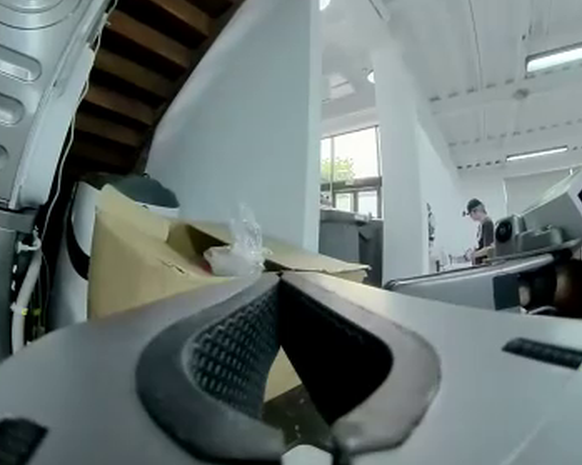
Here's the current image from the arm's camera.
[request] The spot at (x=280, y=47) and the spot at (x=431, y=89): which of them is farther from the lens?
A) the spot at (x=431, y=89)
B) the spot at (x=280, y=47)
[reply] A
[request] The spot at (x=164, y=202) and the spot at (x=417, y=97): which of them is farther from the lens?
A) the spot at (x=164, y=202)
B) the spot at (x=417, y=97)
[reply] B
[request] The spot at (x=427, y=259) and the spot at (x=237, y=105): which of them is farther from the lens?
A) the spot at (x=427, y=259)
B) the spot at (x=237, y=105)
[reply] A
